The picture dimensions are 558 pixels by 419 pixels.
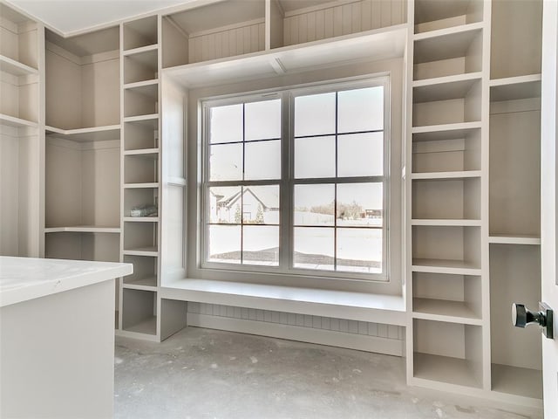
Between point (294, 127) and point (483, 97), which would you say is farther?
point (294, 127)

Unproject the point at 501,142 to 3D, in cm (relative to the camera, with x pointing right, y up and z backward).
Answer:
(156, 47, -206)

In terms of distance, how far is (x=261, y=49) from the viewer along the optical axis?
106 inches

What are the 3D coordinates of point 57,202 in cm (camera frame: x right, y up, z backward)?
(-229, 7, -303)

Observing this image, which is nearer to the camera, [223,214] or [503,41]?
[503,41]

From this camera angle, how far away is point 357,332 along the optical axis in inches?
96.6

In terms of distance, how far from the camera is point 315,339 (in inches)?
101

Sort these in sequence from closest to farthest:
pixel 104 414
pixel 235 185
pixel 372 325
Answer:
pixel 104 414 < pixel 372 325 < pixel 235 185

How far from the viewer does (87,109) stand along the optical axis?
3.30m

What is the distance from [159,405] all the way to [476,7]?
3.21 meters

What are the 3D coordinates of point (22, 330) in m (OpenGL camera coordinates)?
(-0.63, -0.30, -0.72)

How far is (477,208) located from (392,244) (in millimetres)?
677

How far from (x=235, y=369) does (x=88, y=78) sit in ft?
11.2

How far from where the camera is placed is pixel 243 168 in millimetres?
2898

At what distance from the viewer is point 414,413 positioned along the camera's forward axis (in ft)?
5.49

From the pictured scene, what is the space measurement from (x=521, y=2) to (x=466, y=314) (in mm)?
2175

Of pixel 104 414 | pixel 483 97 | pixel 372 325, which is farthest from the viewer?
pixel 372 325

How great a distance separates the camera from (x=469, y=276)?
6.97ft

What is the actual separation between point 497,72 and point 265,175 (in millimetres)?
1951

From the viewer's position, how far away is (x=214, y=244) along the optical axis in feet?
9.82

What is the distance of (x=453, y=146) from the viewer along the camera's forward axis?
7.18 ft

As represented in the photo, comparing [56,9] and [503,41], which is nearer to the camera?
[503,41]

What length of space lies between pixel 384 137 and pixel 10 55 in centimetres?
344
